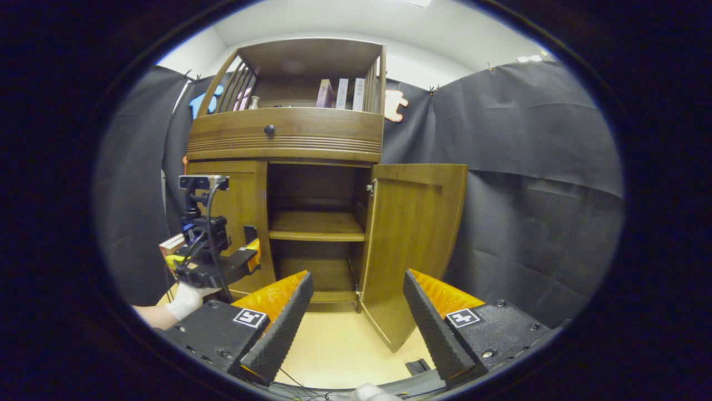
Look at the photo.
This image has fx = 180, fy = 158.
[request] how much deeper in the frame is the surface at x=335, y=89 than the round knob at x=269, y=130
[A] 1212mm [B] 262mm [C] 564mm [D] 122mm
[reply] B
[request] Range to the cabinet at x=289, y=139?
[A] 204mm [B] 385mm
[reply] B
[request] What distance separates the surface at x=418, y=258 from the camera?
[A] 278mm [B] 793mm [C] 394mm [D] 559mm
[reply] A
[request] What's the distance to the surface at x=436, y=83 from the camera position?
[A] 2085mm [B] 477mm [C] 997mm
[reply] C
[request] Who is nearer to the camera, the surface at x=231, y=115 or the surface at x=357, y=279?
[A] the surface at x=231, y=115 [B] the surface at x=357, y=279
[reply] A
